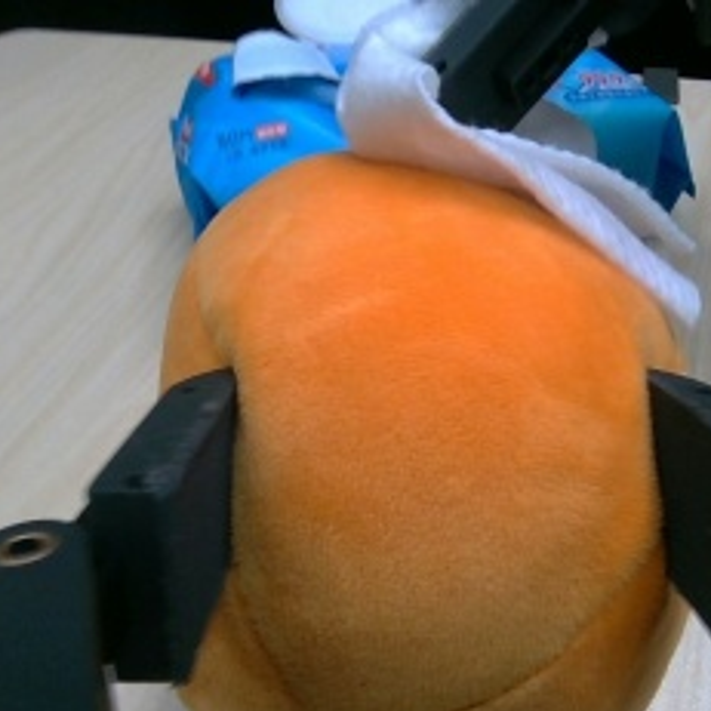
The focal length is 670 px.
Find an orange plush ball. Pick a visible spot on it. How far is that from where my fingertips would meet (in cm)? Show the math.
Where the fingertips would meet: at (435, 414), depth ≈ 11.4 cm
Orange plush ball: at (447, 604), depth ≈ 7.3 cm
Ahead = object depth - fingertip depth = 7.3 - 11.4 = -4.1 cm
Right of the fingertips ≈ -0.2 cm
Down from the fingertips ≈ 1.8 cm
Distance = sqrt(ahead^2 + right^2 + down^2) = sqrt((-4.1)^2 + (-0.2)^2 + 1.8^2) = 4.5 cm
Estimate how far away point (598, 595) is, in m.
0.08
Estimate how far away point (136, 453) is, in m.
0.07
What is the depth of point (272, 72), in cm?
25.2
